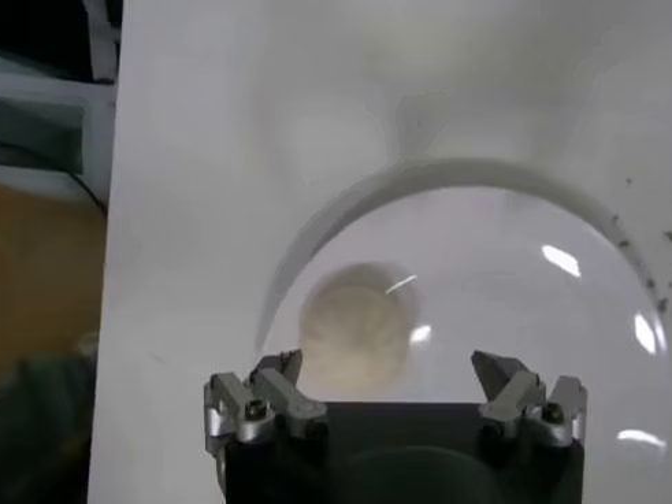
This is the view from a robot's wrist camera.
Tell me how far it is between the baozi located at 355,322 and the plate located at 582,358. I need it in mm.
around 188 millimetres
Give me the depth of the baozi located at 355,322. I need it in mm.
around 296 millimetres
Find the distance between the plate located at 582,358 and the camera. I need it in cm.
around 33.7 centimetres
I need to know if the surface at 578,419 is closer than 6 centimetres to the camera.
no
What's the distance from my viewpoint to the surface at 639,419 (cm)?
around 33.1 centimetres
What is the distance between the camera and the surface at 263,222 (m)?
around 0.348 metres
